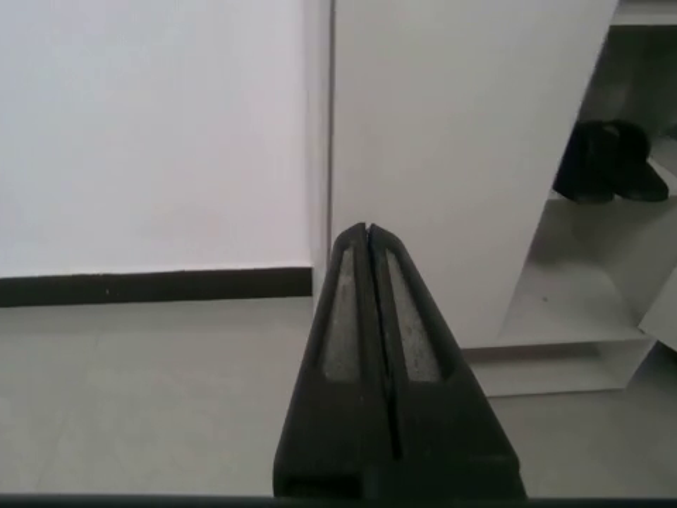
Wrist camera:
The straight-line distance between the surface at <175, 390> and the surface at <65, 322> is 0.223 m.
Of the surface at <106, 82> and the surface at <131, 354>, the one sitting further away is the surface at <131, 354>.
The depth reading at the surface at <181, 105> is 0.572 m.
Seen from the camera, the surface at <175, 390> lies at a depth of 0.624 m.
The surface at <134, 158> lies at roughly 0.602 m from the camera.
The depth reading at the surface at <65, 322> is 0.691 m.
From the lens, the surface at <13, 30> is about 0.507 m away.
